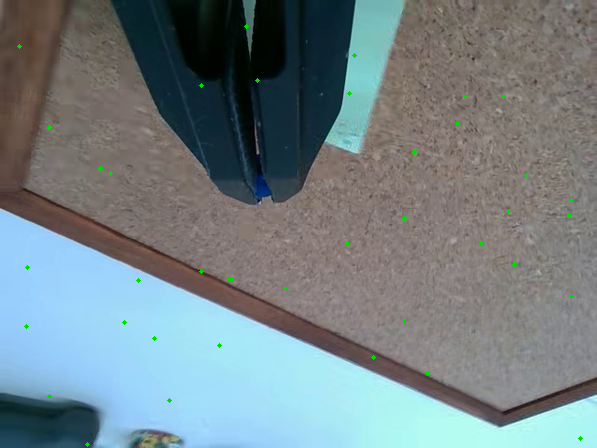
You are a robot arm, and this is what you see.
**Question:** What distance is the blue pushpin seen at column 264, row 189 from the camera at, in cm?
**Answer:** About 9.2 centimetres.

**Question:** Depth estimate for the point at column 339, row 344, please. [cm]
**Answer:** It's 23.5 centimetres away.

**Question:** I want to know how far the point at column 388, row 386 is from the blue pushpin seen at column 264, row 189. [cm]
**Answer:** My estimate is 23.7 centimetres.

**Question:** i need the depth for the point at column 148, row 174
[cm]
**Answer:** Approximately 15.9 centimetres.

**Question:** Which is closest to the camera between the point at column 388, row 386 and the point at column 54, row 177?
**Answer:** The point at column 54, row 177 is nearer.

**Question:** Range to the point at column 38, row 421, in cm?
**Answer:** Roughly 31.4 centimetres.

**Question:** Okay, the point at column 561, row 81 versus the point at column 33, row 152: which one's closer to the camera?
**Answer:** The point at column 561, row 81, I think.

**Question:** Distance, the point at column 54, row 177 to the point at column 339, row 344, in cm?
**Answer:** Roughly 18.1 centimetres.

